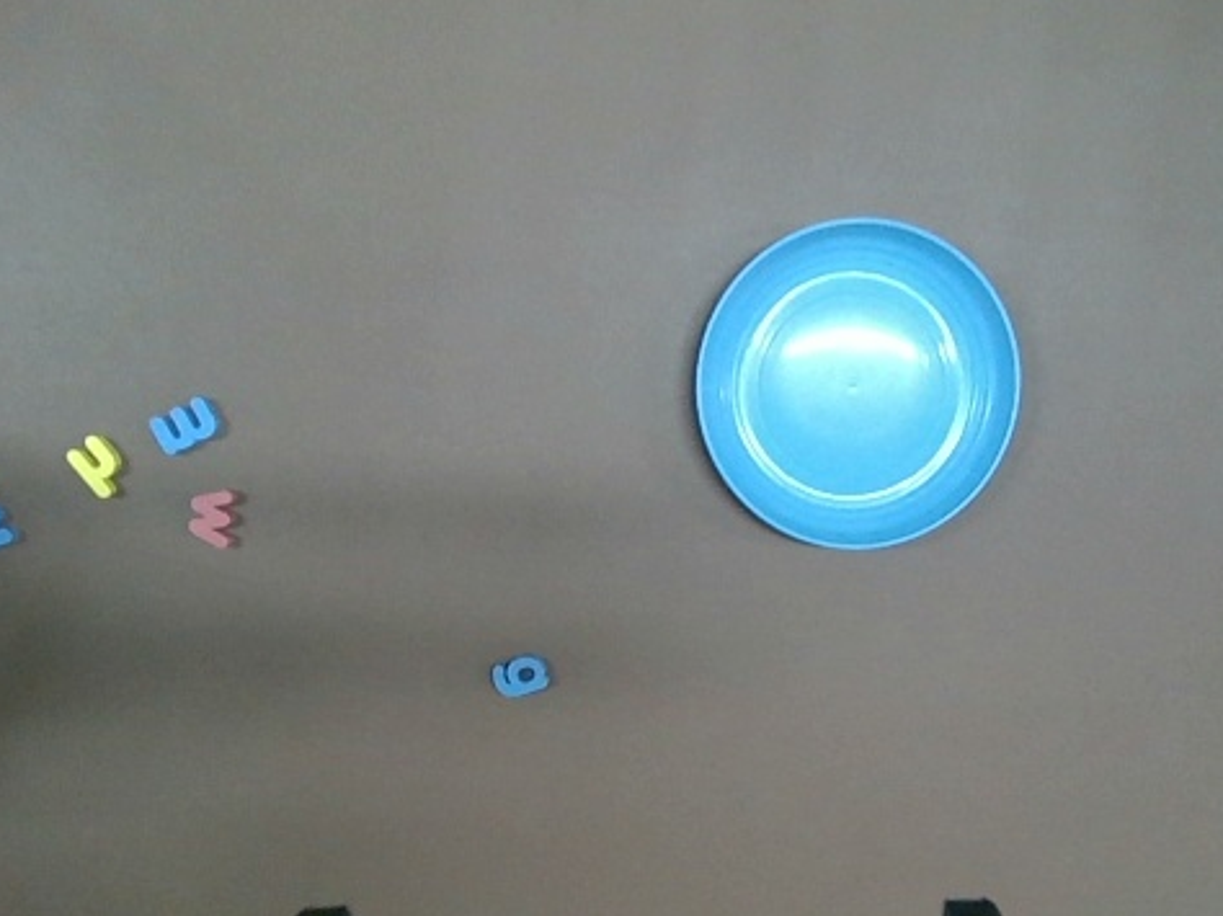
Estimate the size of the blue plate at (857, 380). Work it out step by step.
Actual size ≈ 19.6 cm
Edges: (857, 220), (857, 548)
Size in the image = 548 - 220 = 328 px
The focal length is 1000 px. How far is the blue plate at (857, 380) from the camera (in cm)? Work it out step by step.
Distance = focal length × actual size / size in the image = 1000 × 19.6 / 328 = 59.8 cm
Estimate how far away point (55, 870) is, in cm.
64.7
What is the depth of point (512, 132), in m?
0.585
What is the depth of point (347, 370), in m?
0.602
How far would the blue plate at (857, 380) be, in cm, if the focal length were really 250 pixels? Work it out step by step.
Distance = focal length × actual size / size in the image = 250 × 19.6 / 328 = 14.9 cm
